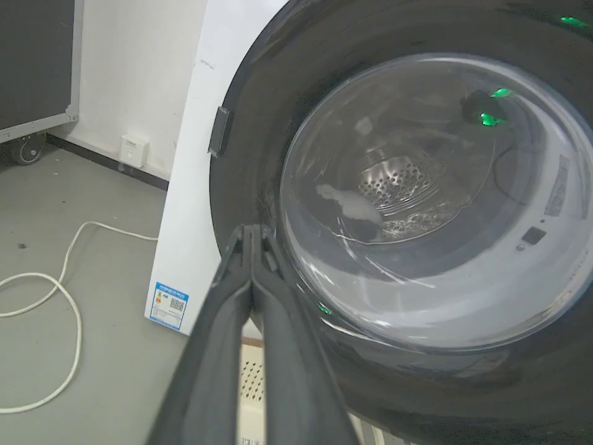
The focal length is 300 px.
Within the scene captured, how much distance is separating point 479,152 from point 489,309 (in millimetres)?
240

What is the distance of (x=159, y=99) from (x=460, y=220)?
93.1cm

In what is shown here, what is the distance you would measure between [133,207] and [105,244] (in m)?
0.208

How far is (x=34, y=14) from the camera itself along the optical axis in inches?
25.74

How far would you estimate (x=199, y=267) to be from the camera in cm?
51.8

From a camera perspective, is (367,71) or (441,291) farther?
(441,291)

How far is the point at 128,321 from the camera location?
0.609 meters

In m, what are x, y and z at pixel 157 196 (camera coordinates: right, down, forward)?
(-0.503, -0.091, 1.034)

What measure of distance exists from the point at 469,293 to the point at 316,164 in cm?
31.0

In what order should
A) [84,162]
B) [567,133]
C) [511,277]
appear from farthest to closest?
[84,162] > [511,277] > [567,133]

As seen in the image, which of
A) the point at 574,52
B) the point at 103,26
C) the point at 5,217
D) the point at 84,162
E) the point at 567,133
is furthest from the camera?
the point at 84,162

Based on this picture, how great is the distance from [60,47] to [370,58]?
963 millimetres

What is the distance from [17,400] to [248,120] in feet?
1.877

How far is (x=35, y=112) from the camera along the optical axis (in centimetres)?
79.8

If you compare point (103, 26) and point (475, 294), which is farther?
point (103, 26)

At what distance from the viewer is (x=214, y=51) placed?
1.164 ft

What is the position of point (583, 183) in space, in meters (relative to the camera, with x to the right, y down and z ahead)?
(0.355, -0.048, 0.403)

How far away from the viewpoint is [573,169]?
400mm

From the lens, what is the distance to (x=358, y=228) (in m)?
0.496

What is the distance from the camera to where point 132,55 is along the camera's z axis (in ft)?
2.886

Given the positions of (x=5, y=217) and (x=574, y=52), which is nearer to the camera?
(x=574, y=52)

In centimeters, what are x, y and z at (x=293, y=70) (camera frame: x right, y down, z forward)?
(-0.3, -17.7, 35.0)

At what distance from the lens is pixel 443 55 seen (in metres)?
0.344
